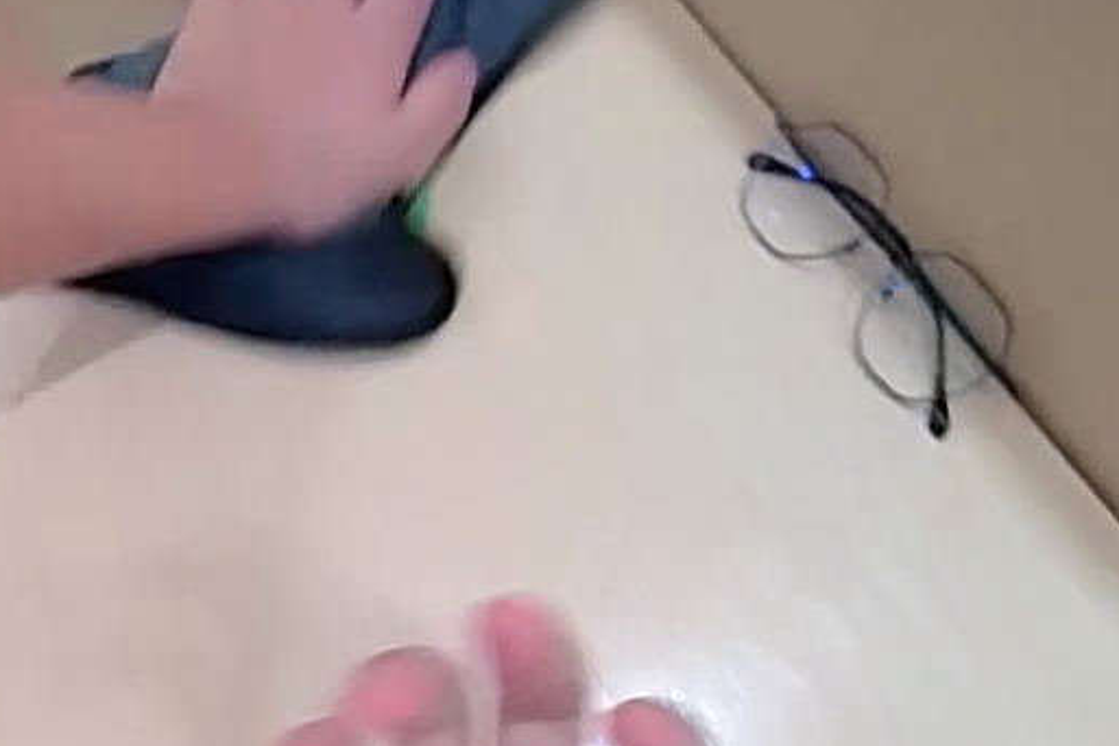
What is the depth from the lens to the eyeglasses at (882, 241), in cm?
45.5
